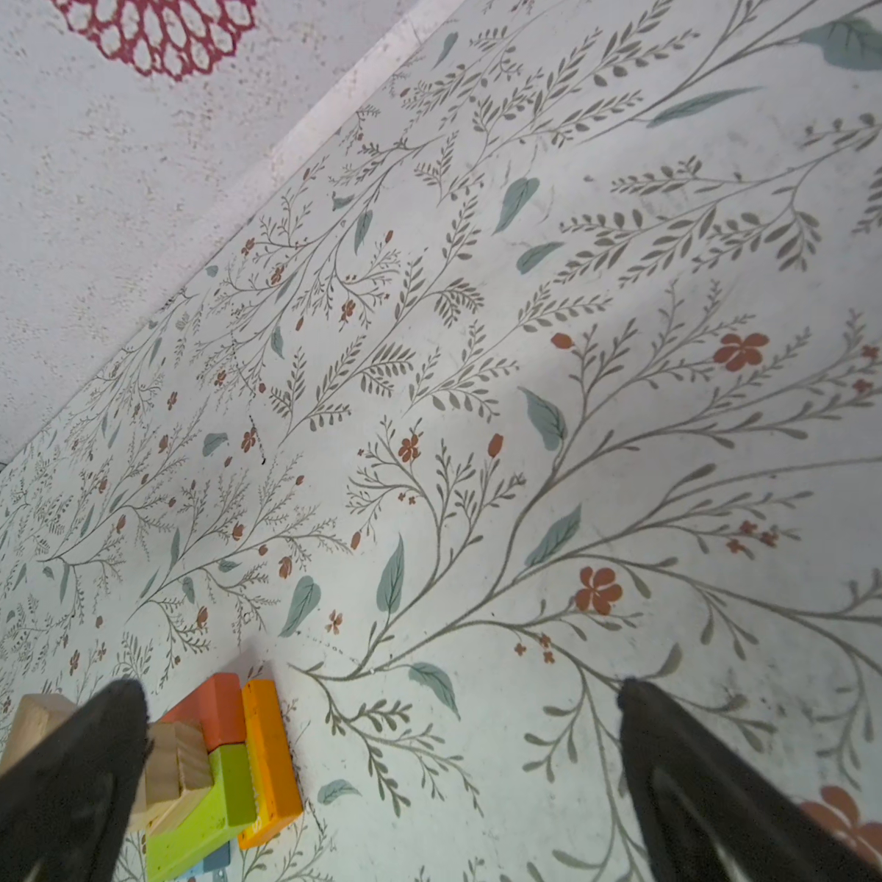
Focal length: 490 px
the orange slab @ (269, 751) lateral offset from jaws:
5.1 centimetres to the left.
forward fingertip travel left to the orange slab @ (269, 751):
7.8 centimetres.
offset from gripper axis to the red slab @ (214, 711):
7.8 centimetres to the left, 12.7 centimetres down.
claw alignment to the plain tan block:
8.8 centimetres to the left, 12.9 centimetres down.
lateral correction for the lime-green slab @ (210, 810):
Left.
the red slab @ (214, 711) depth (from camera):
23.1 centimetres.
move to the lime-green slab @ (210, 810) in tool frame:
7.3 centimetres to the left, 14.4 centimetres down, 5.9 centimetres forward.
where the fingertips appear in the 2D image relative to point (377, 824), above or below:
Above.
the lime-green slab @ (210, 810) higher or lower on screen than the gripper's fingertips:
Lower.
